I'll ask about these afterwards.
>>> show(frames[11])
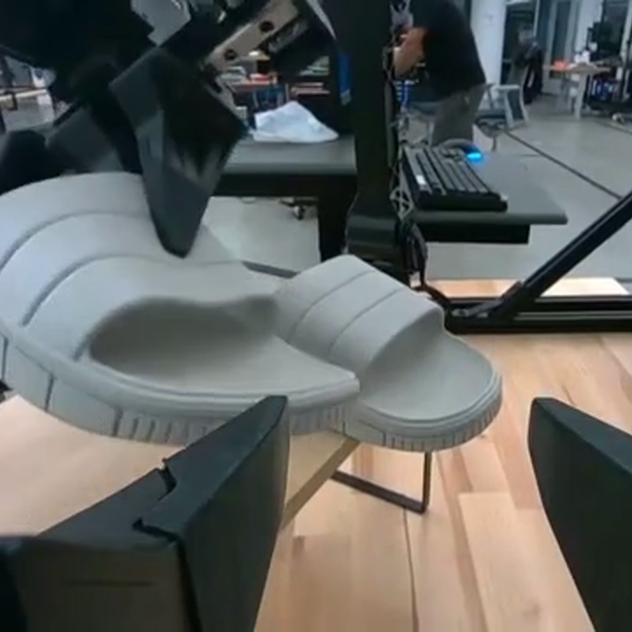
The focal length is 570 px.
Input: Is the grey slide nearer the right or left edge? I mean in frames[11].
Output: left
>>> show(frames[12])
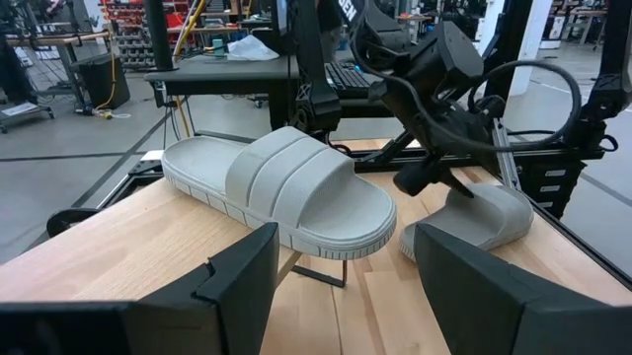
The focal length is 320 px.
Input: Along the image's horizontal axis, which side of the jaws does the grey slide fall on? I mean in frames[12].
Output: right
